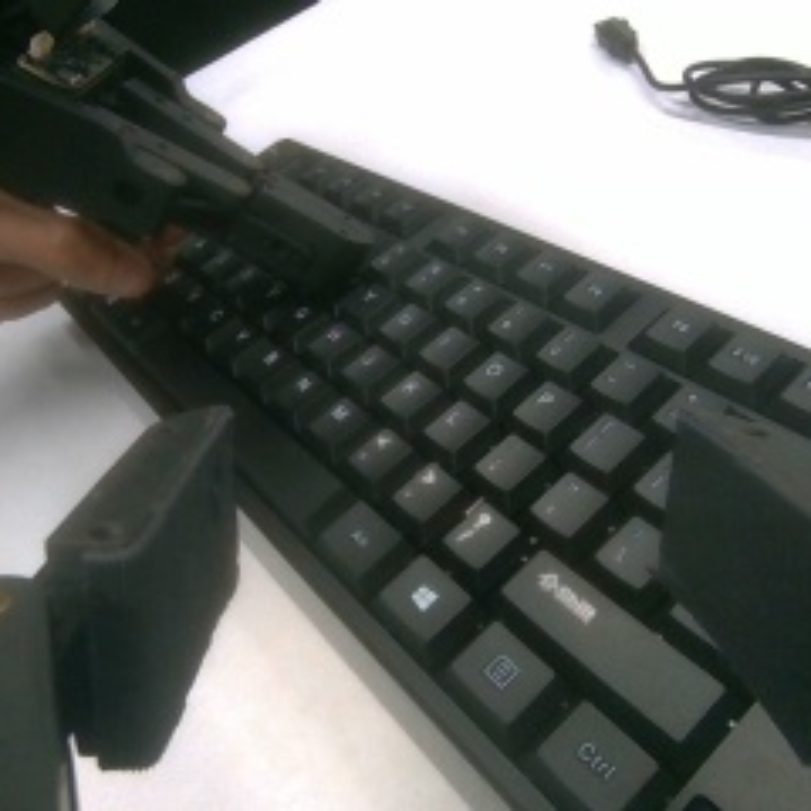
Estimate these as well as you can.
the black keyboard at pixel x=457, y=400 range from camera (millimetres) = 204
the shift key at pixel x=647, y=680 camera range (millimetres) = 139
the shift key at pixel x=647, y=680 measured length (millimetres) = 44
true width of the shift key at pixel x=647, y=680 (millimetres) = 15
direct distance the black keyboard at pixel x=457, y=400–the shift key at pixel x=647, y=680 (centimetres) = 9
